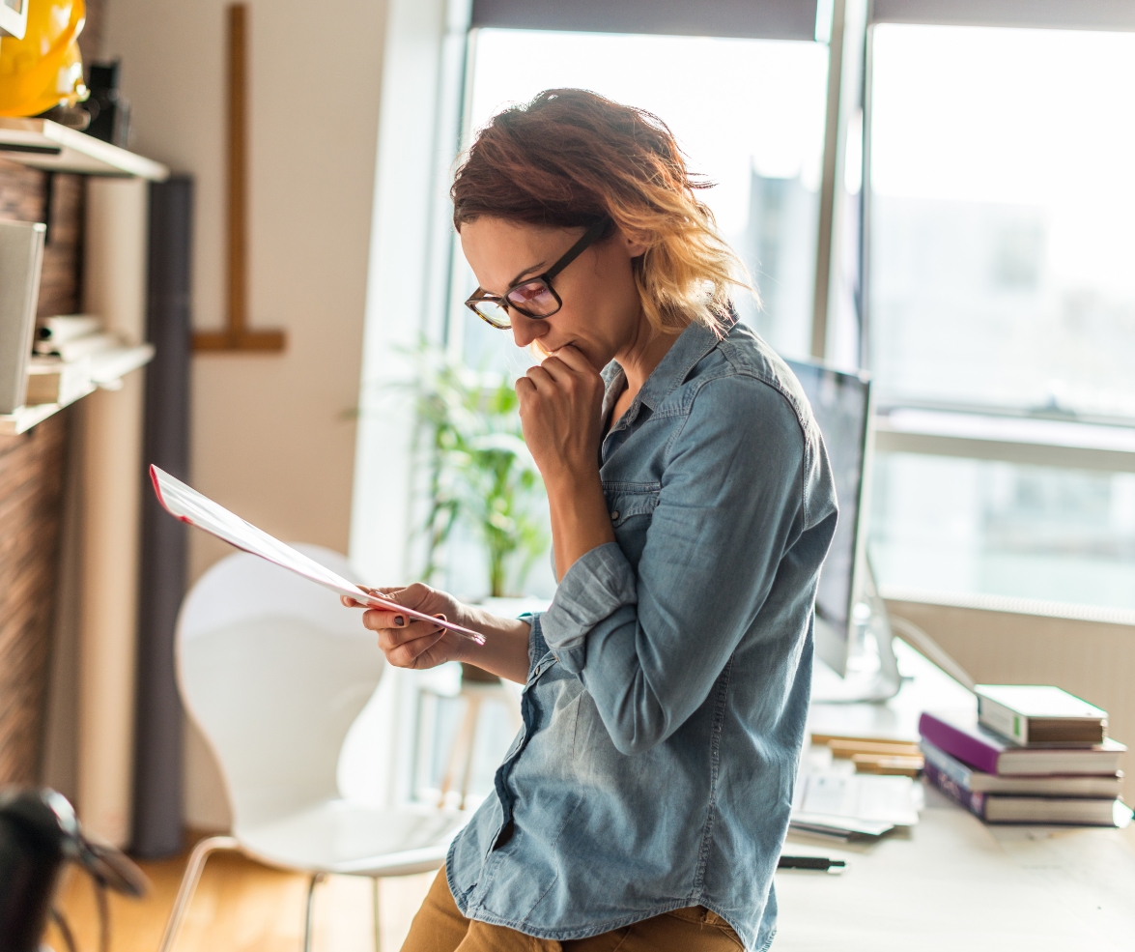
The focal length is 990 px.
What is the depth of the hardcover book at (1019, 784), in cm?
150.0
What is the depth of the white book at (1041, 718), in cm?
152.7
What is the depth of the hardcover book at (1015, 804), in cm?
149.3
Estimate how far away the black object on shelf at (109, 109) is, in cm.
211.7
